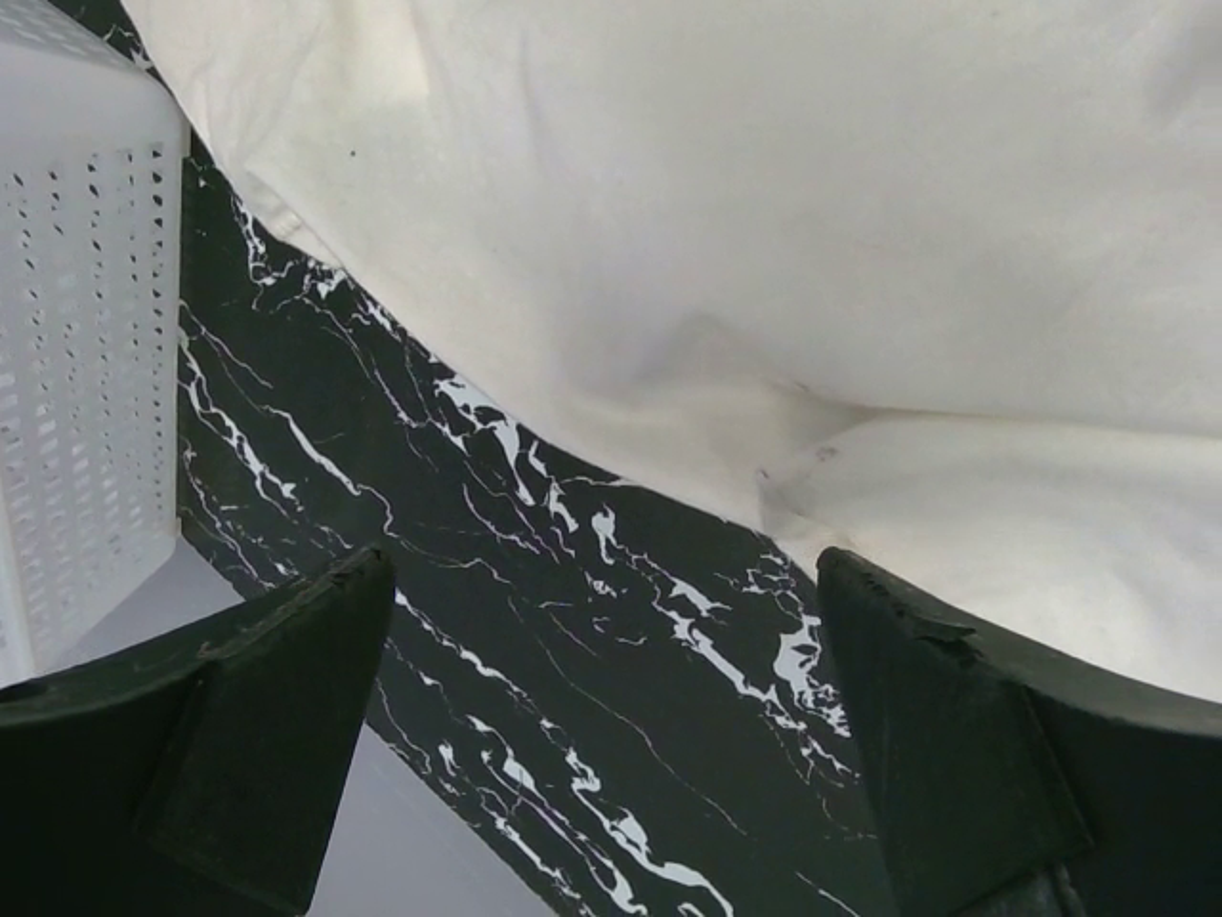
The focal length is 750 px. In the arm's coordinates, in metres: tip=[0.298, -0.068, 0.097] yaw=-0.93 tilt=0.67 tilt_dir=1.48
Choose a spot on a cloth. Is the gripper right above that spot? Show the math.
Cloth: at (854, 276)
Going straight down, the gripper lands at: (738, 444)
Gap right in the picture ≈ 0.026 m
Gap up in the picture ≈ 0.049 m
Picture right, in the arm's axes = (cos(yaw), sin(yaw)) = (cos(-0.93), sin(-0.93)) = (0.598, -0.802)
Picture up, in the arm's axes = (-sin(yaw), cos(yaw)) = (0.802, 0.598)
Move = gap right × picture right + gap up × picture up = 0.026 × (0.598, -0.802) + 0.049 × (0.802, 0.598) = (0.055, 0.008) m
Target = tip + move = (0.298, -0.068) + (0.055, 0.008) = (0.353, -0.060) m
Distance to move = √(0.055² + 0.008²) = 0.056 m
Lined up (within 0.02 m)? 0.056 ≥ 0.02, so no
